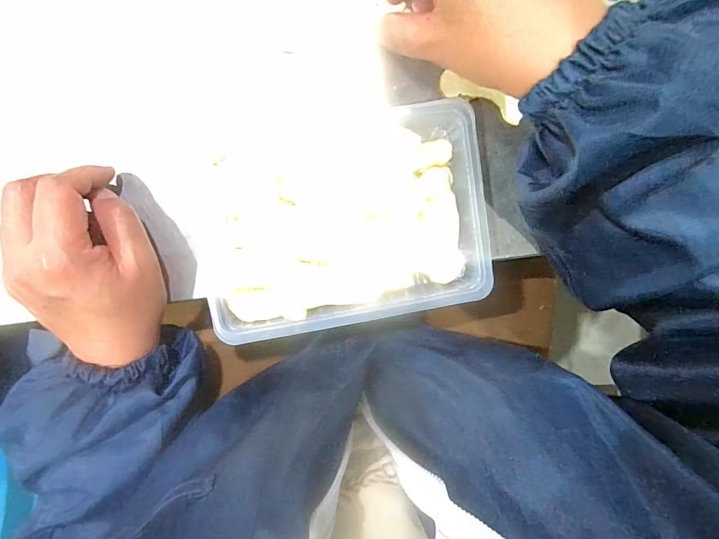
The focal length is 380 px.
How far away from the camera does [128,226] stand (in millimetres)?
251

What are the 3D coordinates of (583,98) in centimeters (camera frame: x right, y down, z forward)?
(10.3, -7.8, 17.3)

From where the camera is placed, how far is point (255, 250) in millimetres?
270

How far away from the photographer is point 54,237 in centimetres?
21.9

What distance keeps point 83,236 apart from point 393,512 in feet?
0.767

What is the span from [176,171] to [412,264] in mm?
188

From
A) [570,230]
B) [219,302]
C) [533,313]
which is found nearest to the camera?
[570,230]

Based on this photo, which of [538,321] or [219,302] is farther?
[538,321]

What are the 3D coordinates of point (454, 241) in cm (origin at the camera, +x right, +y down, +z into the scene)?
(7.5, -2.2, 29.6)

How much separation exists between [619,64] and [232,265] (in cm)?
24.7

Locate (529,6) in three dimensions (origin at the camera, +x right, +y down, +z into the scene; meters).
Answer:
(0.080, -0.123, 0.177)

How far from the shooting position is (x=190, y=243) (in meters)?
0.281

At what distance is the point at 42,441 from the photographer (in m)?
0.241

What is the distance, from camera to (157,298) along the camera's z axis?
269mm

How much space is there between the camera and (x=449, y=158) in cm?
28.1

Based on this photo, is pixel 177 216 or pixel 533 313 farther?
pixel 533 313

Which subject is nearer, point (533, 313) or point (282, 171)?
point (282, 171)

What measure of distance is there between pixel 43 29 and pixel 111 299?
0.229 meters

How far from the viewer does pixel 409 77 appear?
28.3 centimetres

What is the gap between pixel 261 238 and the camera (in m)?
0.268

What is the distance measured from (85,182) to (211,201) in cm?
7.4

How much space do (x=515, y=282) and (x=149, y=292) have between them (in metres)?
0.344

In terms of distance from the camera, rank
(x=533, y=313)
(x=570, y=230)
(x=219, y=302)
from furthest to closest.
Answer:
(x=533, y=313)
(x=219, y=302)
(x=570, y=230)
